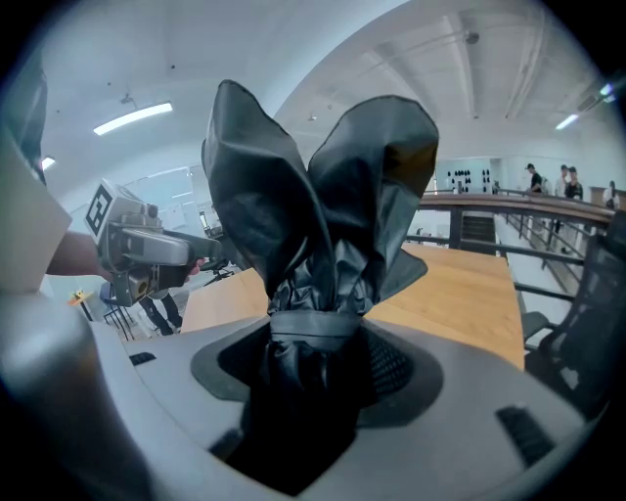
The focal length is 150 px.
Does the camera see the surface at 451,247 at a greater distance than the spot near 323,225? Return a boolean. True
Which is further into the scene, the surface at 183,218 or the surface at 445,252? The surface at 183,218.
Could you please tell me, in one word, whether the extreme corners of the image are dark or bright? Dark
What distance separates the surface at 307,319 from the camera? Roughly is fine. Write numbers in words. Eight centimetres.
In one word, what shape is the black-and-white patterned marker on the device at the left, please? Square
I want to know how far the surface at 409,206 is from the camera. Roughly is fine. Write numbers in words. Nine centimetres.
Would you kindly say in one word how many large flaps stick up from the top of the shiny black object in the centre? Two
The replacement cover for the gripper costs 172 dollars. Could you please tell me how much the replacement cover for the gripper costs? The replacement cover costs 172 dollars.
